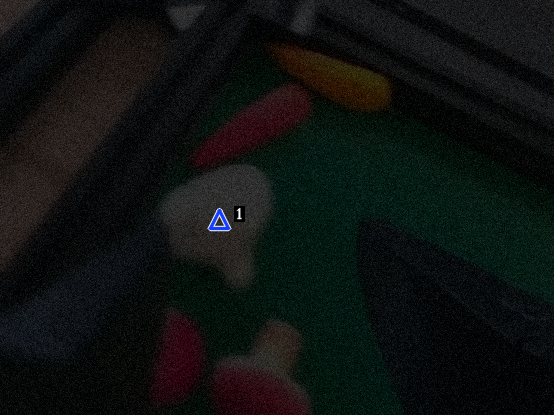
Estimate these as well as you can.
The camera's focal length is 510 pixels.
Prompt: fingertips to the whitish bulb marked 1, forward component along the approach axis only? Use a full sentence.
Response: Counting only the direction the gripper points, the whitish bulb marked 1 is ahead of the jaw tips by 0.047 metres.

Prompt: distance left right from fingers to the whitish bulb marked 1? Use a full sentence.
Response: The left/right displacement of the whitish bulb marked 1 relative to the tool tip is 0.011 metres to the left.

